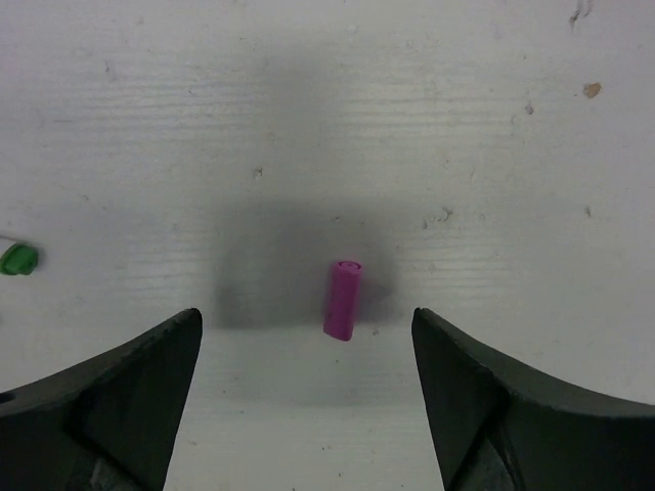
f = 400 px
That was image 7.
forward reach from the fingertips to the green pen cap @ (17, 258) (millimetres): 15
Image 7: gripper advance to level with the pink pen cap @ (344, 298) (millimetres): 11
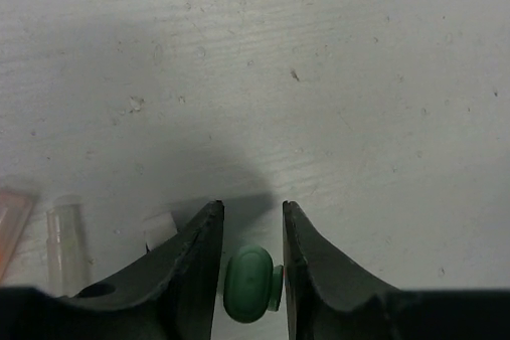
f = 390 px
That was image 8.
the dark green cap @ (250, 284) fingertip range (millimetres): 27
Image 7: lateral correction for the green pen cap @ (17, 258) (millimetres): 109 left
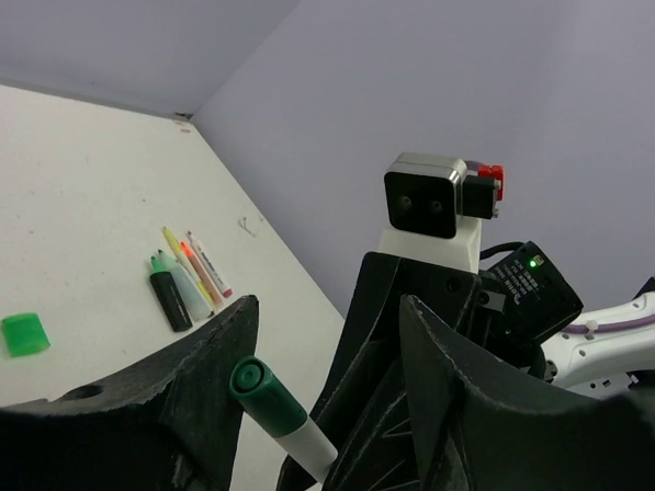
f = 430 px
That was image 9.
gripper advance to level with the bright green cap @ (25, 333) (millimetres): 84
